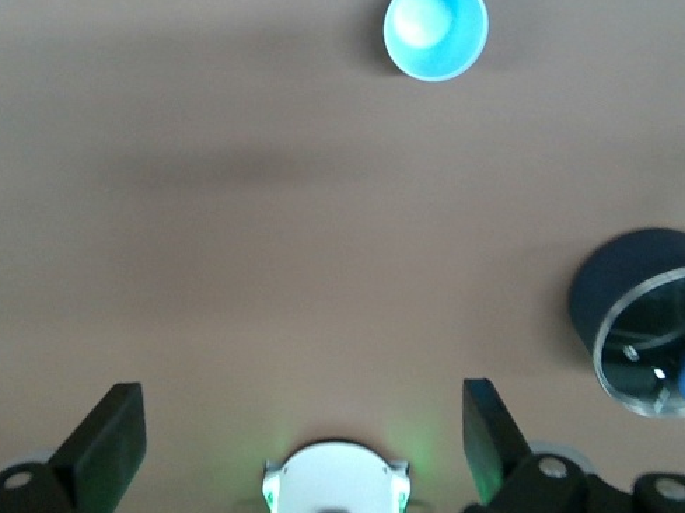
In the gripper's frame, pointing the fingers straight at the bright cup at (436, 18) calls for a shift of 94 mm right and 169 mm up.
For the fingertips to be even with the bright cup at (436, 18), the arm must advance 312 mm.
